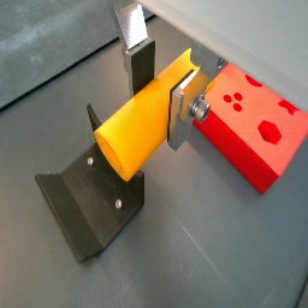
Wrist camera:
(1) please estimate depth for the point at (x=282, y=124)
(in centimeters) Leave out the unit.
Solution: 30.2
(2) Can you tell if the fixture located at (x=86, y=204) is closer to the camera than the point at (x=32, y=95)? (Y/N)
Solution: Y.
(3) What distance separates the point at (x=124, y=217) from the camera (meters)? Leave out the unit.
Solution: 0.276
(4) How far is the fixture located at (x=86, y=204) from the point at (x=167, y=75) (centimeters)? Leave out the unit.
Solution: 20.0
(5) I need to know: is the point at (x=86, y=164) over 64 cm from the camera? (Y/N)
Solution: N.
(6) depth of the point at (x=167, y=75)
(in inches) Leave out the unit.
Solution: 6.1
